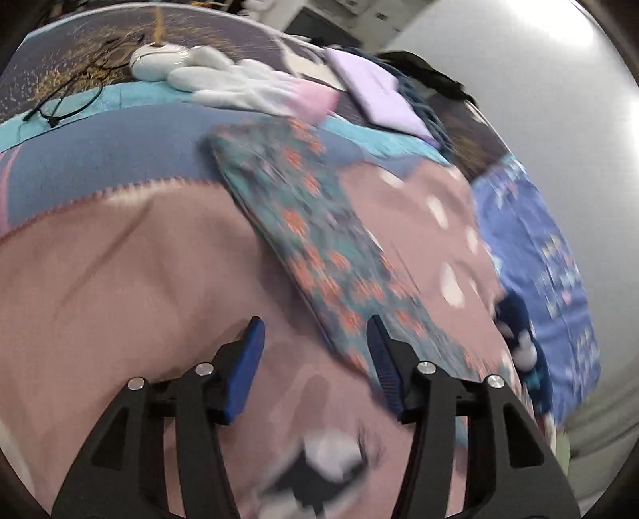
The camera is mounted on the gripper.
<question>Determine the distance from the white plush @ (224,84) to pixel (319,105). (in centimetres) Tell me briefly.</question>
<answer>Pixel (319,105) lies at a distance from the white plush @ (224,84) of about 10.5 centimetres.</answer>
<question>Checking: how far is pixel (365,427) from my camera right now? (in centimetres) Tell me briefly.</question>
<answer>The range from the camera to pixel (365,427) is 11.5 centimetres.</answer>
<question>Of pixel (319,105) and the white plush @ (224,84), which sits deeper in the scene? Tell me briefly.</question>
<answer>Given pixel (319,105) and the white plush @ (224,84), the farther one from the lens is pixel (319,105).</answer>
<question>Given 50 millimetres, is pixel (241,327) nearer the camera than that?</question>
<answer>No</answer>
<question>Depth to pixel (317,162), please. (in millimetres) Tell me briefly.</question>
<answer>In camera coordinates, pixel (317,162) has a depth of 187 millimetres.</answer>
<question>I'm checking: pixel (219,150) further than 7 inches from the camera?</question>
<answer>No</answer>
